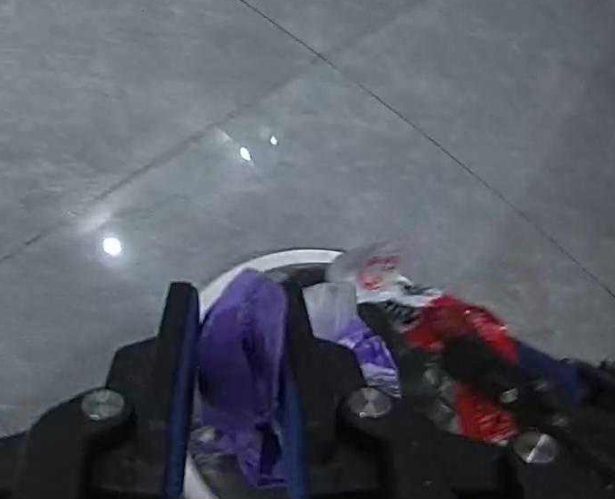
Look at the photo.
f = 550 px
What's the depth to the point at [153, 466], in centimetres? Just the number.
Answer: 7.8
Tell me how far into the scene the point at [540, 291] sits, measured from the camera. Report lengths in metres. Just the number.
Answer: 0.841
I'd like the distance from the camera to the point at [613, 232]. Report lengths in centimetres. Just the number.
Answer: 96.3
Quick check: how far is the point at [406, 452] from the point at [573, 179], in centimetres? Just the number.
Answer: 107.4
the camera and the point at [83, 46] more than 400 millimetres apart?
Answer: yes
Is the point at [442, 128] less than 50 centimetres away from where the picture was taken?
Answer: no
